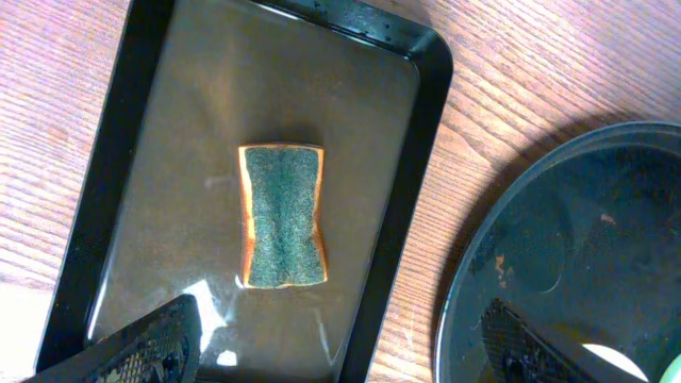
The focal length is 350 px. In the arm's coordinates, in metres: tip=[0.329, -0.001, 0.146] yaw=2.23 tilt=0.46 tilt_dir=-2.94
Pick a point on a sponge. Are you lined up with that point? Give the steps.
Sponge: pixel (283, 216)
Going straight down, the gripper lands at: (296, 233)
Offset right in the picture ≈ -0.009 m
Offset up in the picture ≈ 0.012 m
Picture right, in the arm's axes = (cos(yaw), sin(yaw)) = (cos(2.23), sin(2.23)) = (-0.612, 0.790)
Picture up, in the arm's axes = (-sin(yaw), cos(yaw)) = (-0.790, -0.612)
Move = offset right × picture right + offset up × picture up = -0.009 × (-0.612, 0.790) + 0.012 × (-0.790, -0.612) = (-0.004, -0.014) m
New position = tip + move = (0.329, -0.001) + (-0.004, -0.014) = (0.325, -0.015) m
Length of the move = √((-0.004)² + (-0.014)²) = 0.015 m
Lined up (within 0.02 m)? 0.015 < 0.02, so yes
